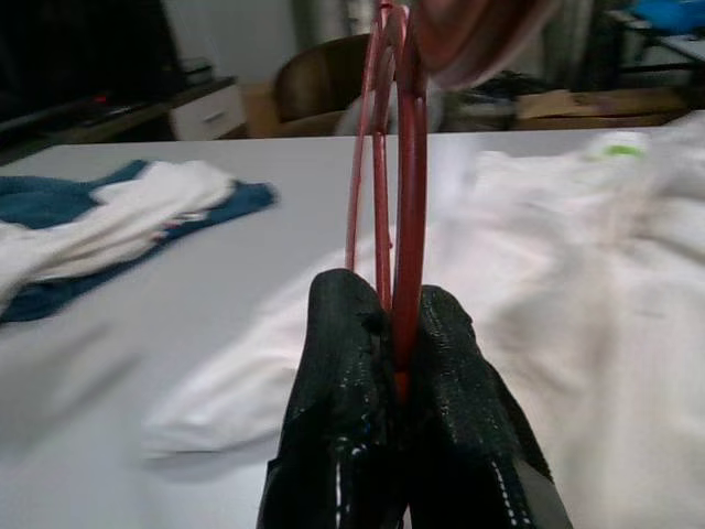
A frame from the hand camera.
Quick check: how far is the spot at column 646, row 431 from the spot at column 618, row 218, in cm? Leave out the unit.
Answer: 16.6
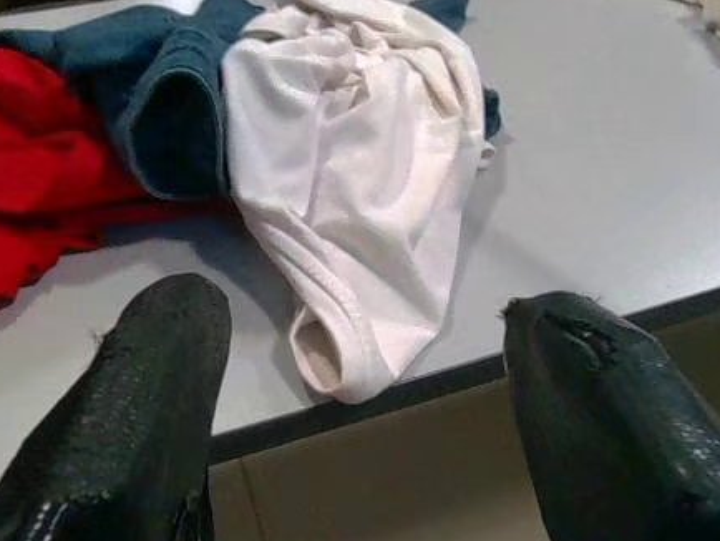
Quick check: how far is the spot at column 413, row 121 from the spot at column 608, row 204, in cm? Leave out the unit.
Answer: 11.3
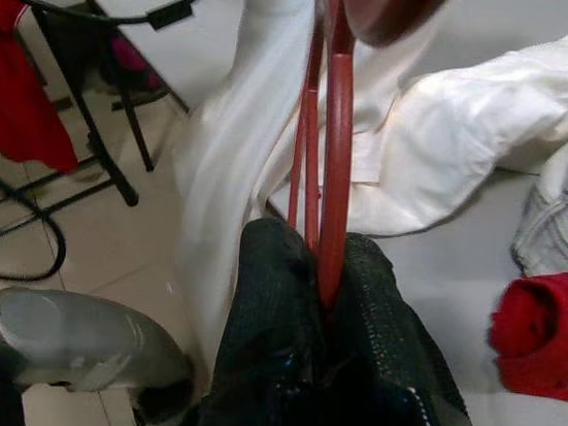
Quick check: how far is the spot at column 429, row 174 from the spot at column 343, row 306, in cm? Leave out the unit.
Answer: 24.2
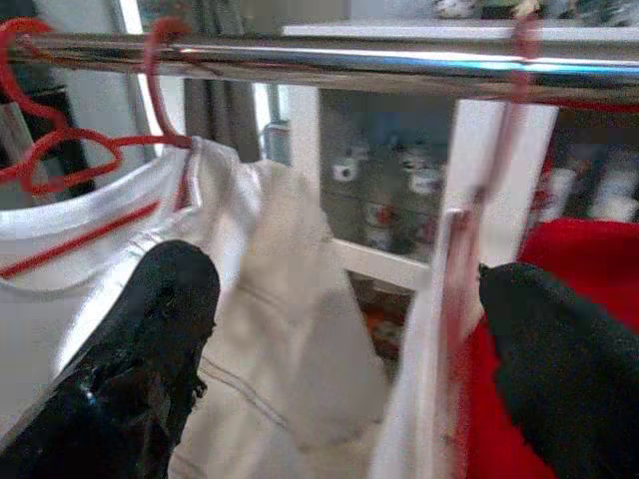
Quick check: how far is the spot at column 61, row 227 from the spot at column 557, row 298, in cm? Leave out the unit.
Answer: 33.0
